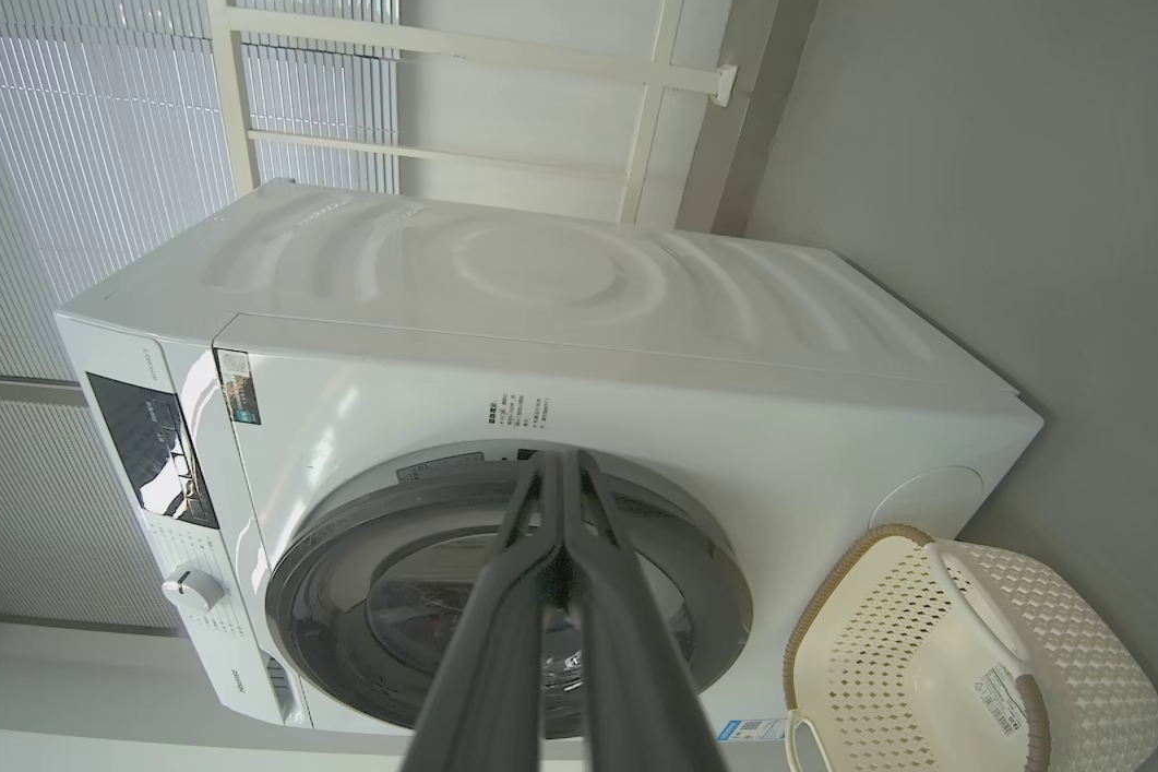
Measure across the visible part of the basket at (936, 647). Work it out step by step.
Real span ≈ 28.4 cm
Edge pixels: (788, 647), (1123, 647)
Span in the image = 1123 - 788 = 335 px
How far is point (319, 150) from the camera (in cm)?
125.1
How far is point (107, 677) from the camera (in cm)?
206.1
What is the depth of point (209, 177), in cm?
127.2
